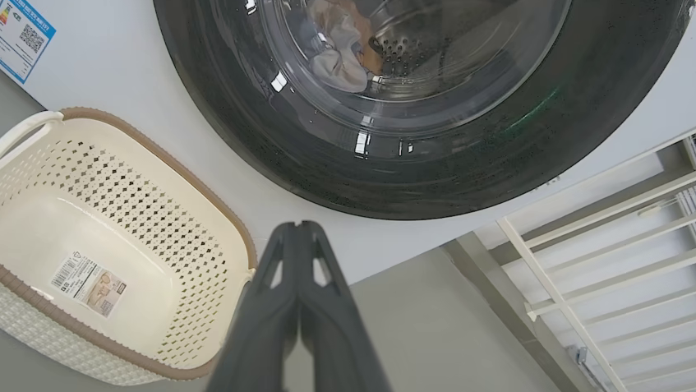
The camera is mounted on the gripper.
How far away does the surface at column 198, row 167 sit from the point where this was shot?
(A) 20.1 inches
(B) 10.5 inches
Answer:
(A) 20.1 inches
How far away does the surface at column 601, row 57 sit from the point where this was shot?
(A) 14.1 inches
(B) 22.0 inches
Answer:
(A) 14.1 inches
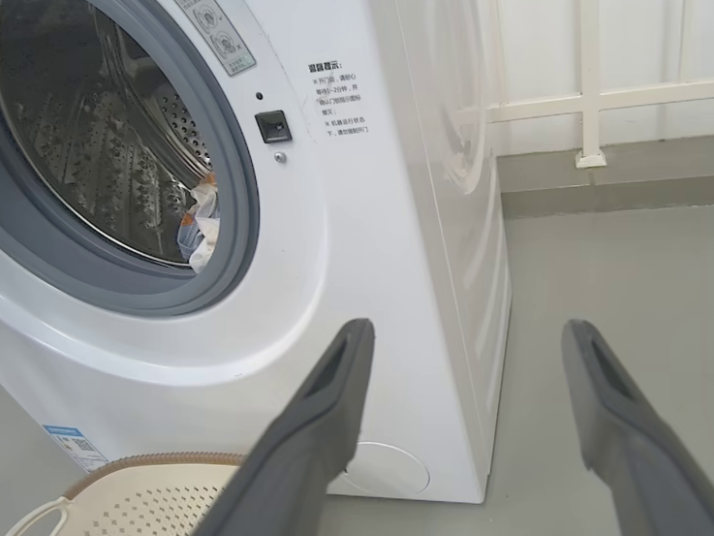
How far away does the surface at column 630, row 162 sit from the point where this was shot?
(A) 40.1 inches
(B) 23.1 inches
Answer:
(A) 40.1 inches
How far away does the surface at column 367, row 44 sit from the point where this was shot?
(A) 2.3 inches
(B) 11.0 inches
(C) 24.0 inches
(D) 5.1 inches
Answer:
(B) 11.0 inches
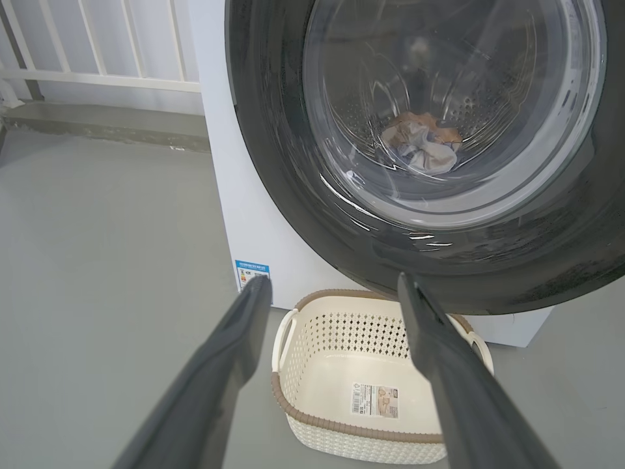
How far away does the surface at column 528, row 102 sit from the point where this was shot?
(A) 6.1 inches
(B) 14.1 inches
(C) 9.3 inches
Answer:
(B) 14.1 inches
How far away does the surface at column 317, row 217 sit from the point where this was shot?
(A) 17.8 inches
(B) 28.8 inches
(C) 11.0 inches
(D) 46.5 inches
Answer:
(A) 17.8 inches
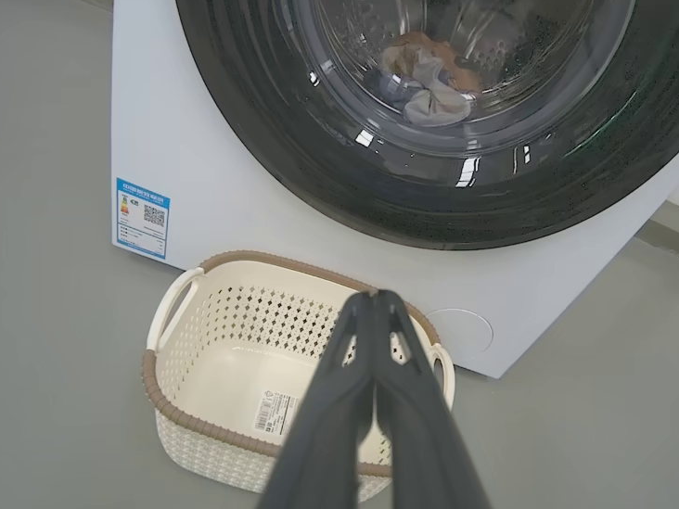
How far away does the surface at column 501, row 97 sit from the point where this was shot?
(A) 26.3 inches
(B) 18.3 inches
Answer:
(B) 18.3 inches
How far away does the surface at column 573, row 35 sit from the point where this was shot?
(A) 8.1 inches
(B) 15.2 inches
(C) 53.8 inches
(D) 28.6 inches
Answer:
(B) 15.2 inches
